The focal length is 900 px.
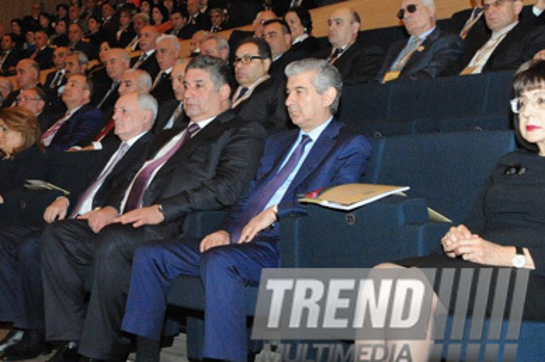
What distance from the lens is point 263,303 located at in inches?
90.4

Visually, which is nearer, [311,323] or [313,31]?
[311,323]

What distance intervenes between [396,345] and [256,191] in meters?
1.04

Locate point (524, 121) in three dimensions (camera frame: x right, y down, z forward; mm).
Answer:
(545, -130, 2008)

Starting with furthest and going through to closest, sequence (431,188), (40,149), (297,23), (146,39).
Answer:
(146,39) > (297,23) > (40,149) > (431,188)

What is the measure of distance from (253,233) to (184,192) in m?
0.41

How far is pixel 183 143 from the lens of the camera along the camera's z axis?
3.03 m

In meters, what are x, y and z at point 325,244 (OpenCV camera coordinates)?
(0.13, 0.16, 2.27)

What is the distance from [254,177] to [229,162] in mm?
95

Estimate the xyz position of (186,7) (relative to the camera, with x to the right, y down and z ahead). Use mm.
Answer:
(-848, -1705, 8821)

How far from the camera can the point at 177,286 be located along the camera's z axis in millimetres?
2481

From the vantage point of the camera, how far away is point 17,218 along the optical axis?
341cm

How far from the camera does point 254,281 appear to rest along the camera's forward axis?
7.74 feet

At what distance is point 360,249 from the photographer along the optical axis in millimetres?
2187

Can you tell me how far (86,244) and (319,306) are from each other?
0.92 meters

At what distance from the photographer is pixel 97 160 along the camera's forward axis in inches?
136

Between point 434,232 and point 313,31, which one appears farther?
point 313,31

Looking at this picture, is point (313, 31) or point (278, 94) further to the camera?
point (313, 31)

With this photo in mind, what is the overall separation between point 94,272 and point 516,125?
4.06 feet

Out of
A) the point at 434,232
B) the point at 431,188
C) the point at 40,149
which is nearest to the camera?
the point at 434,232

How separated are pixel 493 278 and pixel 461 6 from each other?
4310 millimetres

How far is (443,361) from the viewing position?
73.3 inches

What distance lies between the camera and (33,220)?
3366 mm
